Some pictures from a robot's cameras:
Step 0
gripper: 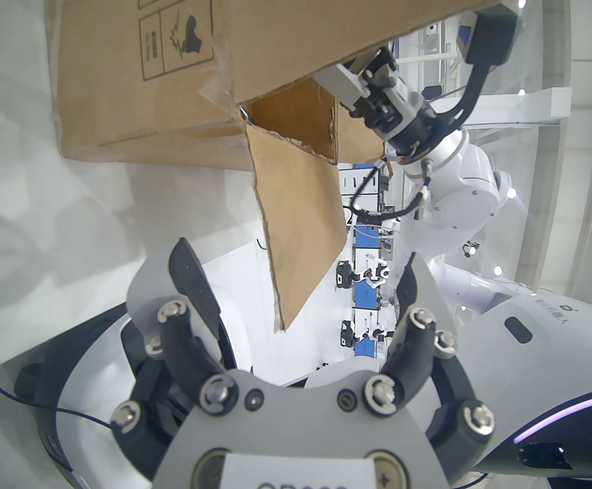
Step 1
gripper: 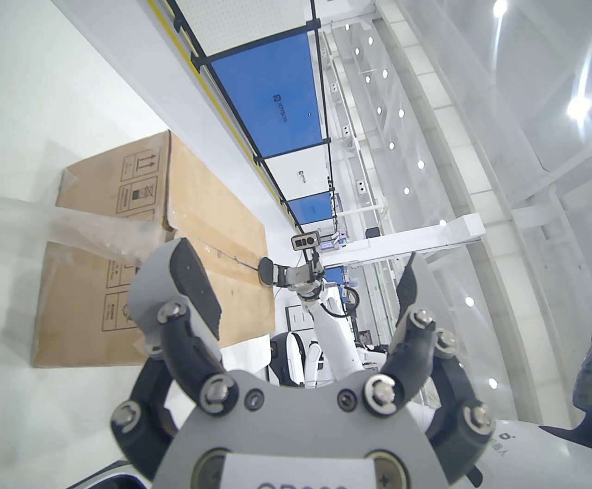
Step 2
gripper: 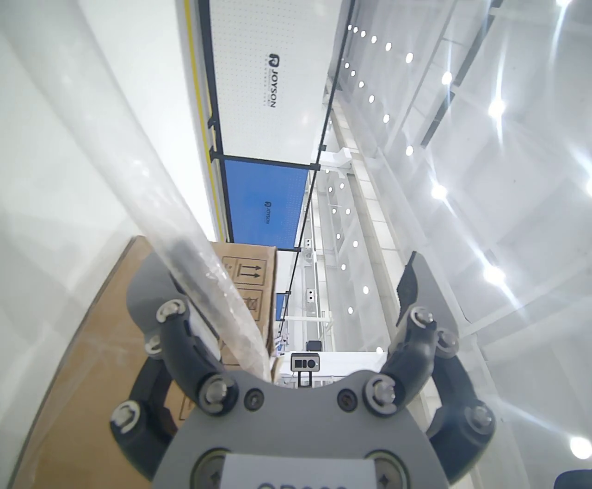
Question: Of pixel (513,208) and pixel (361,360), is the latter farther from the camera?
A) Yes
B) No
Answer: A) Yes

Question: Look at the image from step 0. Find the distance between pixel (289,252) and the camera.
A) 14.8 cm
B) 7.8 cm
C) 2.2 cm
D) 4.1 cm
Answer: A) 14.8 cm

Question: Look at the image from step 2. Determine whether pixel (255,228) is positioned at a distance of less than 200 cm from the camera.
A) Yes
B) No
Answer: B) No

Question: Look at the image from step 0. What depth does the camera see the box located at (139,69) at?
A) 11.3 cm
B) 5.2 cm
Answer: A) 11.3 cm

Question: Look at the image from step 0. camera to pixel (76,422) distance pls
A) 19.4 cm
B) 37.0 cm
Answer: B) 37.0 cm

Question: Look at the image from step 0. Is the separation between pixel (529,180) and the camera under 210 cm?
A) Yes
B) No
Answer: B) No

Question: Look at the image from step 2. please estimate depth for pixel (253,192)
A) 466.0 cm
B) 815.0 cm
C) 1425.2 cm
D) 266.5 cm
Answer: D) 266.5 cm

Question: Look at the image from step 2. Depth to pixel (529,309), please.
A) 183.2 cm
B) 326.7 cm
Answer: B) 326.7 cm

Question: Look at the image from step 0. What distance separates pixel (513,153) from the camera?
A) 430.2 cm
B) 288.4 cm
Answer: A) 430.2 cm

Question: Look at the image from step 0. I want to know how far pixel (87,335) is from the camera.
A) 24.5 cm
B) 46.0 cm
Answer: B) 46.0 cm

